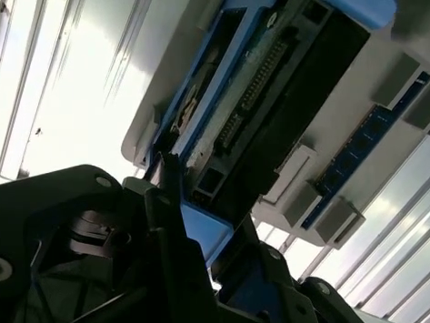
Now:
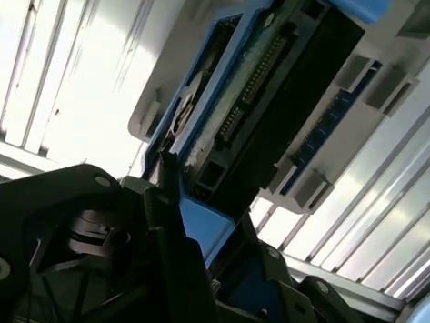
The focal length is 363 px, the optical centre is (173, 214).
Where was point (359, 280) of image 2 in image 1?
[386, 316]
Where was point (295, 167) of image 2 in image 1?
[320, 197]
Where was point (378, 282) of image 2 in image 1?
[407, 318]
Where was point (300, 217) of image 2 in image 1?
[322, 248]
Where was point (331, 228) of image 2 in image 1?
[356, 261]
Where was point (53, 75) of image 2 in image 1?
[31, 88]
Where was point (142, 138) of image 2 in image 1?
[137, 165]
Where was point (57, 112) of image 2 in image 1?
[38, 131]
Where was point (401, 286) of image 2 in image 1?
out of view
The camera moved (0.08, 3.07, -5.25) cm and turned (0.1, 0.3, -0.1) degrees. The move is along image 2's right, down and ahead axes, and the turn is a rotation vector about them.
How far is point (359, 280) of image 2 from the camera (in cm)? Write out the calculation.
In image 1: (386, 316)
Lens distortion: small
Corrected for the turn = (386, 316) rotated by (-0.1, -0.3, 0.1) degrees = (383, 317)
Shift in y = 317 - 280 = 37 px
Pixels from centre = 317 - 214 = 103 px
Depth = (focal length * move down - pixels from centre * move ahead) / shift = (363 * 3.07 - 103 * (-5.25)) / 37 = (1114.41 - (-540.75)) / 37 = 1655.16 / 37 = 44.7 cm
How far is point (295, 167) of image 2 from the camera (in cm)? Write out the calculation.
In image 1: (320, 197)
Lens distortion: small
Corrected for the turn = (320, 197) rotated by (-0.1, -0.3, 0.1) degrees = (318, 198)
Shift in y = 198 - 167 = 31 px
Pixels from centre = 198 - 214 = -16 px
Depth = (focal length * move down - pixels from centre * move ahead) / shift = (363 * 3.07 - (-16) * (-5.25)) / 31 = (1114.41 - 84) / 31 = 1030.41 / 31 = 33.2 cm
